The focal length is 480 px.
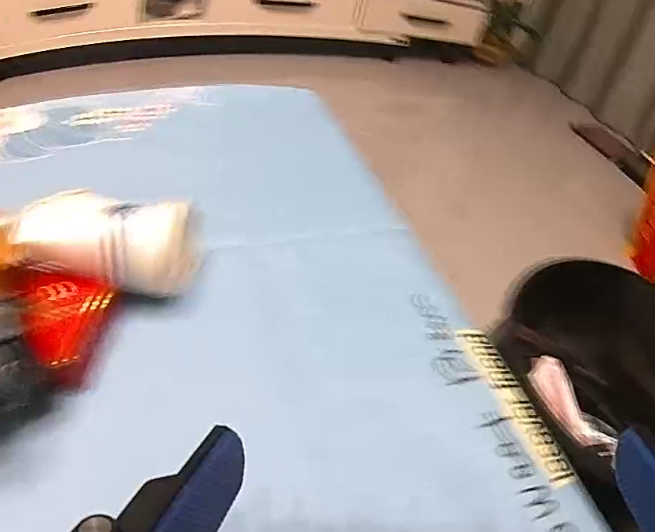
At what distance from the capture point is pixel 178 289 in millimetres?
266

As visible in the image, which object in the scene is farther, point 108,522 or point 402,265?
point 402,265

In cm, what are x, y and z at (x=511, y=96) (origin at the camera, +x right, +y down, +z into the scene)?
(76.8, -75.8, 190.8)

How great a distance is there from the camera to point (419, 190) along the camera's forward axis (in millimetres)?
1182

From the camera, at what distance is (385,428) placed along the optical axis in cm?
22.2

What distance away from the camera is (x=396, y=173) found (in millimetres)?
1228

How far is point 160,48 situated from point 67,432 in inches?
67.98

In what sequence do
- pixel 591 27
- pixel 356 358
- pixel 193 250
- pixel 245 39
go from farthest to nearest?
pixel 591 27, pixel 245 39, pixel 193 250, pixel 356 358

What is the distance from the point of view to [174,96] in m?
0.448

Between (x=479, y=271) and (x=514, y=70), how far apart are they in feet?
5.773

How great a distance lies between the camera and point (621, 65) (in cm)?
183.1

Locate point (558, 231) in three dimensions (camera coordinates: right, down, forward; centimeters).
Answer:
(59.7, -9.7, 115.9)

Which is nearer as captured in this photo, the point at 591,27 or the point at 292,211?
the point at 292,211

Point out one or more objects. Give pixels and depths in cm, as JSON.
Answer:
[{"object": "blue mat", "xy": [307, 296], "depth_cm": 28.1}]

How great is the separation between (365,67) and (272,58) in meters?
0.369

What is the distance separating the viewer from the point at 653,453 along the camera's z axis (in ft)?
0.261

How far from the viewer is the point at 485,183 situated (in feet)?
4.181

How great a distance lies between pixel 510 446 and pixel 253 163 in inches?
10.91
